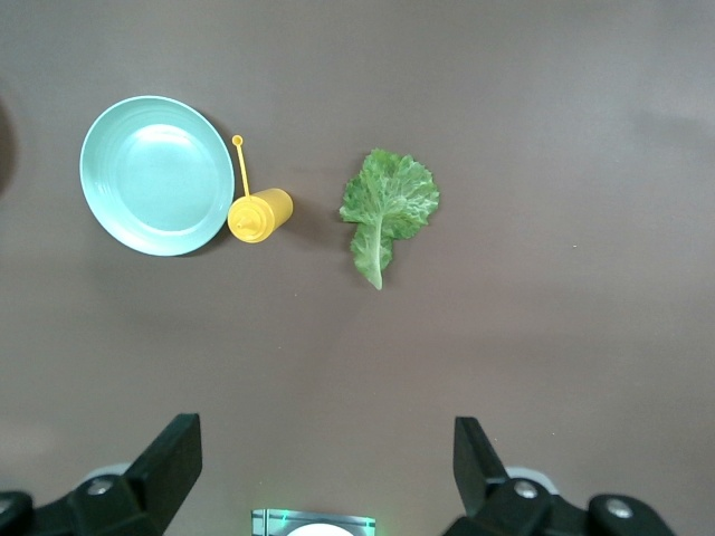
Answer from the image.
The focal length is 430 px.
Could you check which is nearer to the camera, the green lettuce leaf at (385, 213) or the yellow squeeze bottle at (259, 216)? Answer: the yellow squeeze bottle
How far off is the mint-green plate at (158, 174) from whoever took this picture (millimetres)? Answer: 563 millimetres
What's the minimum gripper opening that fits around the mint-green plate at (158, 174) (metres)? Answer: 0.198 metres
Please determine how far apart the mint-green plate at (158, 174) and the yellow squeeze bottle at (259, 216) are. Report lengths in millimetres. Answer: 227 millimetres
